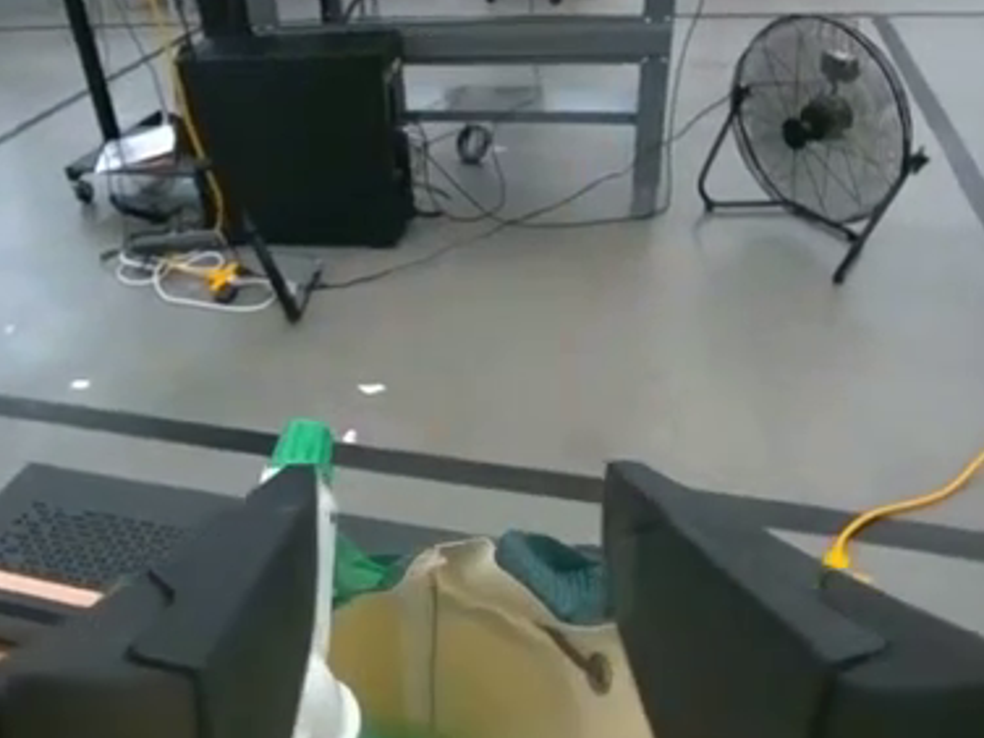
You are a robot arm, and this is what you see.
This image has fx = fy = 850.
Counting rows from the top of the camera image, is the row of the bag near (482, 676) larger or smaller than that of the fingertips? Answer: Larger.
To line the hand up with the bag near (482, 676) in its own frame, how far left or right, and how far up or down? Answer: Right by 11 mm and down by 79 mm.
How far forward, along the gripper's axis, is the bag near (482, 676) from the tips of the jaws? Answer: 57 mm.
